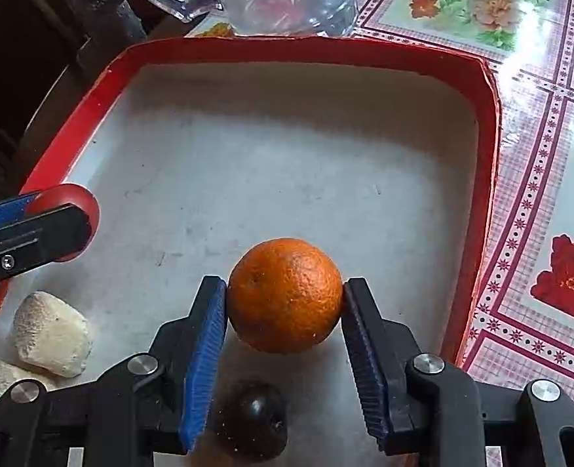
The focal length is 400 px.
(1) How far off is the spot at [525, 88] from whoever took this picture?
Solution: ~16.4cm
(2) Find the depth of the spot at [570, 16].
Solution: ~16.9cm
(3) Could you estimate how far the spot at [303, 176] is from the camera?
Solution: ~17.0cm
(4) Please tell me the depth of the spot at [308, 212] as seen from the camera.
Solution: ~16.2cm
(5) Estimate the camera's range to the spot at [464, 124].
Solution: ~15.2cm
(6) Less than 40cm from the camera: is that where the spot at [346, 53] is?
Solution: Yes
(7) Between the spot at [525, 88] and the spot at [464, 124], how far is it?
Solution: ~5.0cm
